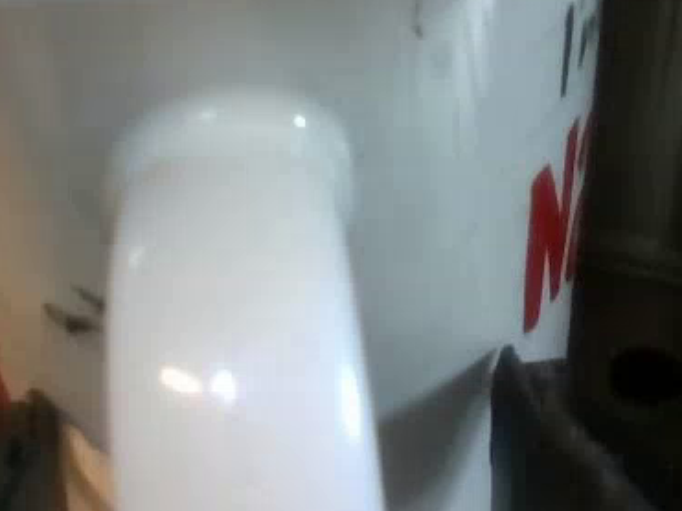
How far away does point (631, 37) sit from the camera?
16.1 cm

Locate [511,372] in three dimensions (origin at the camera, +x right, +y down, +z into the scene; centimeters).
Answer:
(1.8, 1.2, 11.8)

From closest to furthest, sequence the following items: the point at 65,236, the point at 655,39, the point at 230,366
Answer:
the point at 230,366 < the point at 65,236 < the point at 655,39

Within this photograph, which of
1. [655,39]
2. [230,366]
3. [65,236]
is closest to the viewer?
[230,366]

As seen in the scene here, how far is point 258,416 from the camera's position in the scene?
0.069 m

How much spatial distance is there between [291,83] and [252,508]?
34 millimetres

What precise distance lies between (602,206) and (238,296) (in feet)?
0.397

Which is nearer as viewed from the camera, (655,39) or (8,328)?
(8,328)

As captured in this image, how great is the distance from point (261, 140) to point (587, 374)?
10.1cm

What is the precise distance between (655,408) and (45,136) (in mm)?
110

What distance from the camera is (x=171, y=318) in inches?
2.83

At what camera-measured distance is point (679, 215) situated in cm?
17.9

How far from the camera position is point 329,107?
0.089m

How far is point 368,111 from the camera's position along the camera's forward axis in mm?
91

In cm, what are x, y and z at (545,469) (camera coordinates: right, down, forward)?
(1.9, 2.0, 10.8)

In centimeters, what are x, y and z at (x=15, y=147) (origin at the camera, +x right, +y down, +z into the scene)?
(-2.6, -0.9, 9.0)

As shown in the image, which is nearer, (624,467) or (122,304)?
(122,304)

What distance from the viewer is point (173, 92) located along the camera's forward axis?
0.276 feet

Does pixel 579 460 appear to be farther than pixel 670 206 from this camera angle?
No

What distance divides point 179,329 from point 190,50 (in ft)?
0.074

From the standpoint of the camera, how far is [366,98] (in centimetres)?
9.0

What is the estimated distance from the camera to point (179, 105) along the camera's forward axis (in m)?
0.085
